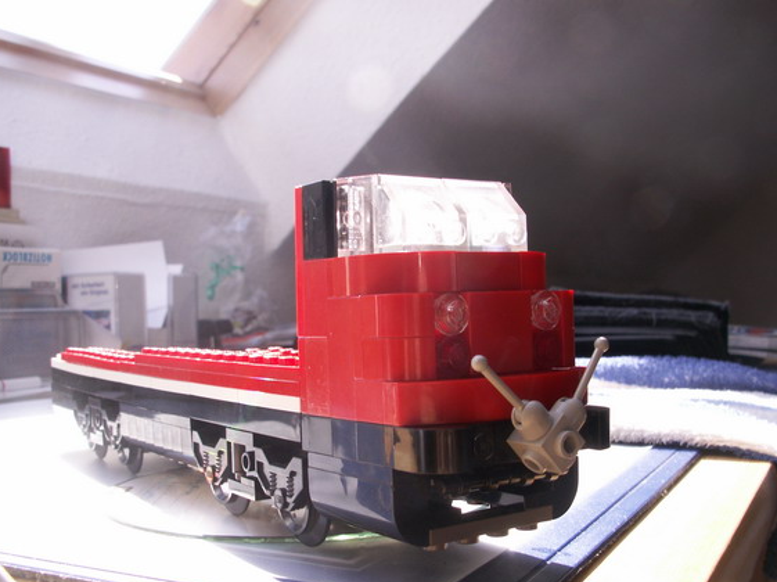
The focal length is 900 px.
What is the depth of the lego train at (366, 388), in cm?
27.5
